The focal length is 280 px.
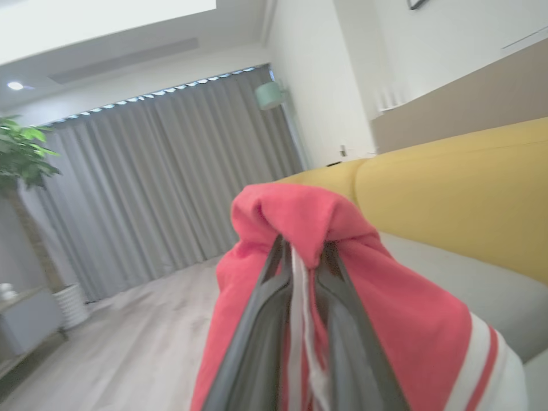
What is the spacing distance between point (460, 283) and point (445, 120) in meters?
0.83

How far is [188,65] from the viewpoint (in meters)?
3.46

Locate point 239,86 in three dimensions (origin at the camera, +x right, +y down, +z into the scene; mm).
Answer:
(-423, -1488, 3603)

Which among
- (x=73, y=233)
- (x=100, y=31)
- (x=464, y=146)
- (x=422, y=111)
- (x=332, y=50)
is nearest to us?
(x=464, y=146)

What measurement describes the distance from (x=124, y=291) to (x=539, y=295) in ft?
12.49

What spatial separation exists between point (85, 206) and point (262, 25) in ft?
9.44

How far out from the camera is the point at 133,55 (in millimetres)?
3063

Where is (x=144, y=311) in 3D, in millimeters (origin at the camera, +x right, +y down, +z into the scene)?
(-1098, 906, 2437)

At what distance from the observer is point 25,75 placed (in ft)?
9.14

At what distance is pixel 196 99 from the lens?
11.582ft

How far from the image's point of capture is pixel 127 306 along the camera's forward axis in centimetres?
280.1

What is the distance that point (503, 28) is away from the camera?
3.485 feet

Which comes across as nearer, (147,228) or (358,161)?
(358,161)

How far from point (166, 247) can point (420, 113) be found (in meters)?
3.13

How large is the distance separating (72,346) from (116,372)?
36.88 inches

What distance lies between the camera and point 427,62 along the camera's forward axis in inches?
59.50

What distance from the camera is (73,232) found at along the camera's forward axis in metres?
3.36

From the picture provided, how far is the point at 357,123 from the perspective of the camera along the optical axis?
1.94 meters

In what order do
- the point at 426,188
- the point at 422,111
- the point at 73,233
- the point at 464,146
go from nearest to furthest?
the point at 464,146 < the point at 426,188 < the point at 422,111 < the point at 73,233

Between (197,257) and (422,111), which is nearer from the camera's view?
(422,111)

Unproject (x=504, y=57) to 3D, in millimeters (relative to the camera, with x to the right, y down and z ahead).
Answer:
(760, -492, 842)

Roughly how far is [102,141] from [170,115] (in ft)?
2.67
